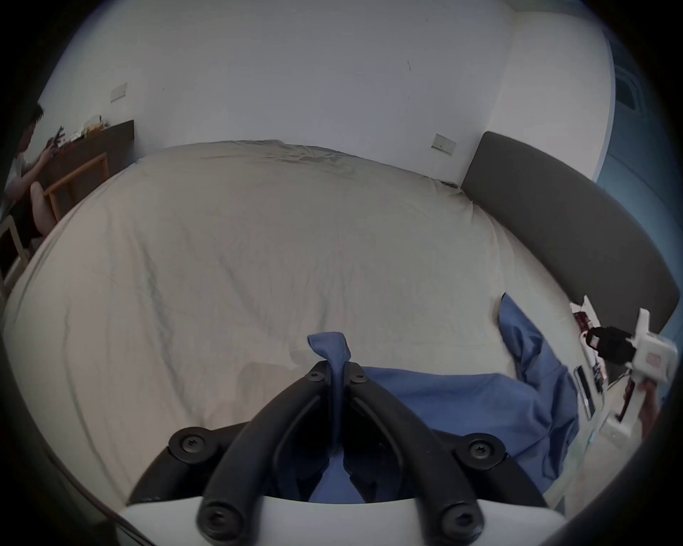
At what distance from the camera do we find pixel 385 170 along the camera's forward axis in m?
0.927

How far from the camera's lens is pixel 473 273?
39.1cm

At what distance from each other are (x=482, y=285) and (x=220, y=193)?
623 mm

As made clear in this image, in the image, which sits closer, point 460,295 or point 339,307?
point 339,307

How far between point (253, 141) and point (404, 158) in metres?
0.889

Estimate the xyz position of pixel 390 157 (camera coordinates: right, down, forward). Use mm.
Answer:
(291, -704, 1075)

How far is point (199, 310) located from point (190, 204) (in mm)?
295

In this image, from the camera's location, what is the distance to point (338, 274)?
0.290 meters

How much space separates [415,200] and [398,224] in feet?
0.869

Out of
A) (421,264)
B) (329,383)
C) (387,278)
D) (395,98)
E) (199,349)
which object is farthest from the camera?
(395,98)

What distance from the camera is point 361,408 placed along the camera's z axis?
6.9 centimetres

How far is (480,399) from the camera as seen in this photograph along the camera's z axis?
178 millimetres

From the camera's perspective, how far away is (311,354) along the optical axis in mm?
194

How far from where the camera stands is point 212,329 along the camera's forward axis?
0.183m

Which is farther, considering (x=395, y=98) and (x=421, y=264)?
(x=395, y=98)

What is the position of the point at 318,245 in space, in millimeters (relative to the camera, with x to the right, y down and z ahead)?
(-39, -46, 329)

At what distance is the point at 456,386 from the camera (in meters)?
0.188

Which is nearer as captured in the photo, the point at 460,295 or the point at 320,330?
the point at 320,330

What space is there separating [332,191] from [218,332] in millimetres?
464

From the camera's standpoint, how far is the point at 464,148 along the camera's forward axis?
1.036m

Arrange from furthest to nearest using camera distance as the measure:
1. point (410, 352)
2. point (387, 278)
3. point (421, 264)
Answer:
1. point (421, 264)
2. point (387, 278)
3. point (410, 352)

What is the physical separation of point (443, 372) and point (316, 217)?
0.348 m

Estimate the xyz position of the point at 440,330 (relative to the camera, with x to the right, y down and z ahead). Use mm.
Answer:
(138, 78, 254)
